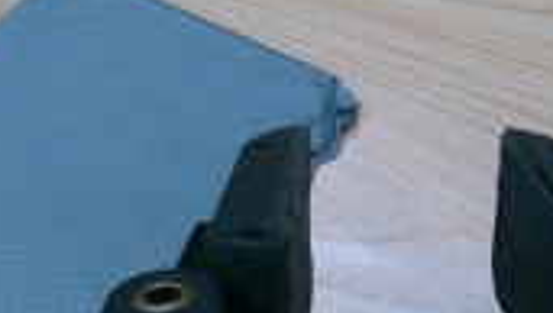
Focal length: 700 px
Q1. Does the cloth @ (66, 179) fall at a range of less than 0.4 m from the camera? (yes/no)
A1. yes

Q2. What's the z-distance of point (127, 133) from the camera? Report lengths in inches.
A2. 9 in from the camera.

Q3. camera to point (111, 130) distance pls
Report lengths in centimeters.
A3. 22 cm, roughly.

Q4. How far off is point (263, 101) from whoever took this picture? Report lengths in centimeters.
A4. Approximately 22 cm.

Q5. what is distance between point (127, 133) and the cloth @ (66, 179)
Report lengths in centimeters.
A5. That's roughly 2 cm.

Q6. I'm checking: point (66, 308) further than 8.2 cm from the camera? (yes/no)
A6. yes

